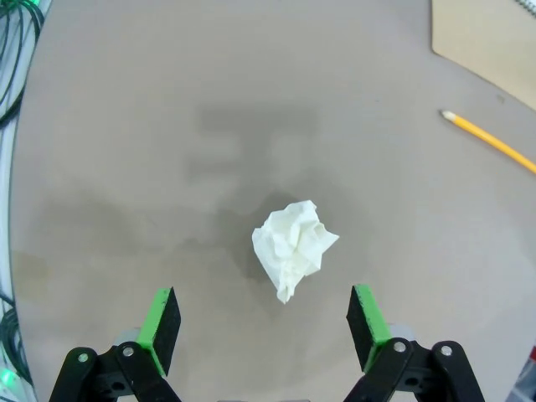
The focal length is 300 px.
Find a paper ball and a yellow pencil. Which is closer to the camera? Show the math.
Paper ball: pixel (296, 243), depth ≈ 18.7 cm
Yellow pencil: pixel (492, 141), depth ≈ 21.0 cm
Compare the depths: 18.7 < 21.0
Closer to the camera: paper ball
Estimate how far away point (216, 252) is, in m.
0.20
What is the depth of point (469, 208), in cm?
22.0
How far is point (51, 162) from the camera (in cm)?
18.4
